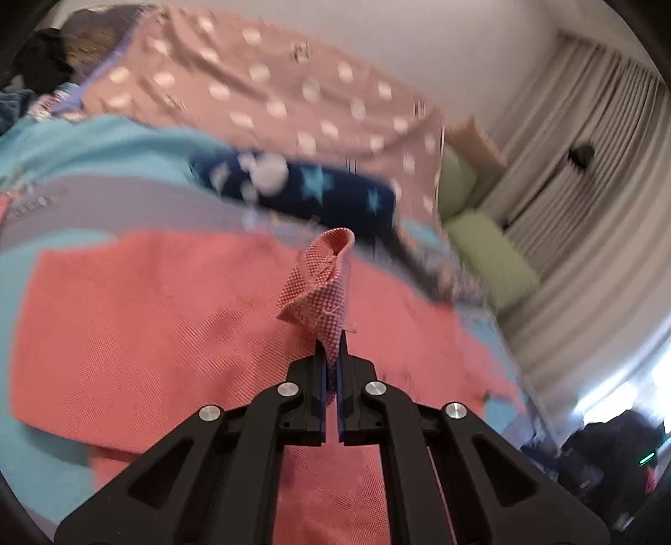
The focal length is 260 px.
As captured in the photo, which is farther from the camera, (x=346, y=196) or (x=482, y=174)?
(x=482, y=174)

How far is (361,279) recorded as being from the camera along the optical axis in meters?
0.31

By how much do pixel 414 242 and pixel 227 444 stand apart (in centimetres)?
41.6

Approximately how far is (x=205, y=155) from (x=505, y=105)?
1750 millimetres

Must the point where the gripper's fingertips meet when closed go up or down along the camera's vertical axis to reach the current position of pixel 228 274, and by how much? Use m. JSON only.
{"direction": "up", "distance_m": 0.033}

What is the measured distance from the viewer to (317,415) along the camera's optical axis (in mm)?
70

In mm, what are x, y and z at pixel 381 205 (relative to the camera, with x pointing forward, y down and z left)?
(387, -105, -75)

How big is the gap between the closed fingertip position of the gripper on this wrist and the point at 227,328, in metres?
0.09

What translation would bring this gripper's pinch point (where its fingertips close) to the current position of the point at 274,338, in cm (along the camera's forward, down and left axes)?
(5.7, 1.4, 4.4)

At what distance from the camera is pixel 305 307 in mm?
116

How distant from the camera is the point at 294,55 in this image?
692mm

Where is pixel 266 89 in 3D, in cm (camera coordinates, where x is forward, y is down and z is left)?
(68.0, -60.8, 21.8)

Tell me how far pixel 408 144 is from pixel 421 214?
0.32 metres

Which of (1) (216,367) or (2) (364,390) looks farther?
(1) (216,367)

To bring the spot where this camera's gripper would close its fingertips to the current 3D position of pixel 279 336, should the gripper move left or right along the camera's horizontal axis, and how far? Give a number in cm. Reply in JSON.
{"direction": "left", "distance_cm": 4.0}

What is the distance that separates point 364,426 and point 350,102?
104.3 cm

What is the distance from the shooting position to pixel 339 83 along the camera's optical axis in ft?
2.62

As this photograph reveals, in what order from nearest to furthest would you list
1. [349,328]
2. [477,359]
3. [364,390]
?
[364,390] → [349,328] → [477,359]

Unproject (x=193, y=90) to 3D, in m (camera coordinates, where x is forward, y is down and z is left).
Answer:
(0.534, -0.534, 0.408)

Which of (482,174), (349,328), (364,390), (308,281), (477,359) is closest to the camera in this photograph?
(364,390)

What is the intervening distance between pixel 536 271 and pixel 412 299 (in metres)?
1.10

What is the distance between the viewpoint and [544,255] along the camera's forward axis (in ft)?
3.12

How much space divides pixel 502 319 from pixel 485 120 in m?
1.19

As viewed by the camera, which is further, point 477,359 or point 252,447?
point 477,359

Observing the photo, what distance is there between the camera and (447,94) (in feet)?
3.38

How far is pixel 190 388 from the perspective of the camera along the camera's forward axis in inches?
4.94

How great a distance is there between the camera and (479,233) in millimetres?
1120
